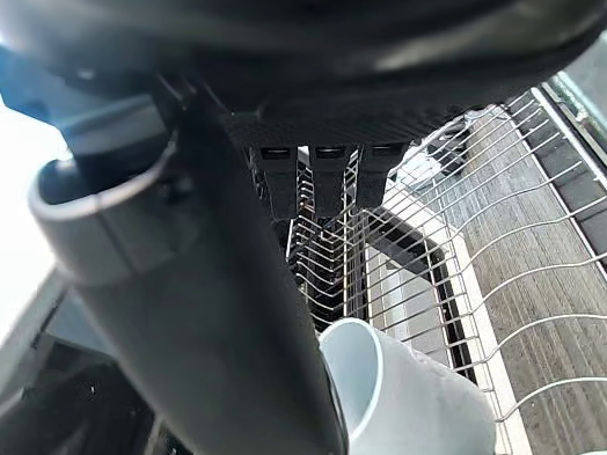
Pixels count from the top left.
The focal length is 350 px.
Estimate how far the spot at pixel <359, 242> lies from the pale blue-grey cup at <412, 401> in the physical scene. I need it in centimeters. No need to be exact.
Around 38 cm, point to point.
Find the distance between the pale blue-grey cup at <412, 401> and the camera. I need it in centimeters. No need to be exact.
The depth is 20 cm.
Which one is closer to the lens, the spot at pixel <359, 242> or the spot at pixel <159, 79>, in this image?
The spot at pixel <159, 79>.
The spot at pixel <285, 277> — depth, in centimeters? No need to be exact.
About 7 cm from the camera.
